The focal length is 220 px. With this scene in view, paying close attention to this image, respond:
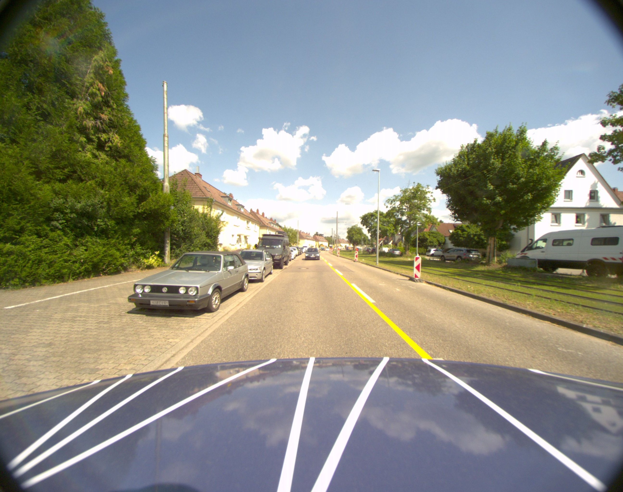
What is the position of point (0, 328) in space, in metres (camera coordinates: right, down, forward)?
(-5.81, 1.48, 4.07)

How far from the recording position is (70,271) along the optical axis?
25.0ft

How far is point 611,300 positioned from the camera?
735cm

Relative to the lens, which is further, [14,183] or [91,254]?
[91,254]

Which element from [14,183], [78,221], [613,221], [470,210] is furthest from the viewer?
[613,221]

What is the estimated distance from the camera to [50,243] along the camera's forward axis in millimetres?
7277

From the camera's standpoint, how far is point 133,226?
395 inches

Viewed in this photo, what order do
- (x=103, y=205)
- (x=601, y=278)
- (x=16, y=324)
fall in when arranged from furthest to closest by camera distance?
(x=601, y=278), (x=103, y=205), (x=16, y=324)

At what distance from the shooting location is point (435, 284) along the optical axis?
31.3ft

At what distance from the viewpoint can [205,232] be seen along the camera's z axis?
1903 cm

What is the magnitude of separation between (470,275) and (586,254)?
5.50m

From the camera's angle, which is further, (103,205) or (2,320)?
(103,205)

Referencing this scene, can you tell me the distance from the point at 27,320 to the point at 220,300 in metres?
3.68

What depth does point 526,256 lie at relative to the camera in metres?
15.1

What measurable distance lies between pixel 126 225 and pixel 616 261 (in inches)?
922

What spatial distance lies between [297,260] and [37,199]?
21.8 m

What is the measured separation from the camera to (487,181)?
1609 cm

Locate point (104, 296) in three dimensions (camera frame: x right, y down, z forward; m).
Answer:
(-6.13, 1.43, 6.45)

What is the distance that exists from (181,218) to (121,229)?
5.20 metres

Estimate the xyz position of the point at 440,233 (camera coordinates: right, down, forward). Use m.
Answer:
(27.47, -3.17, 46.97)

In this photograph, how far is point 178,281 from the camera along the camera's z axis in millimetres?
5183

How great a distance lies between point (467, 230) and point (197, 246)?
3568cm
